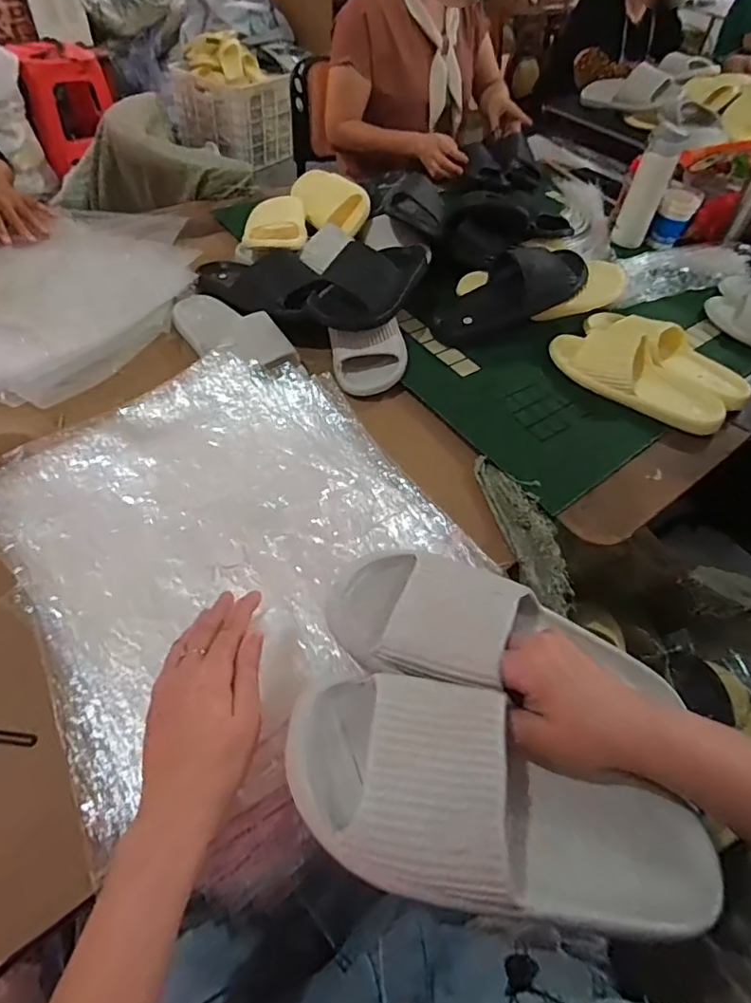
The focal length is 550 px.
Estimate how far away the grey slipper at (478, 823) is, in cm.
34.5
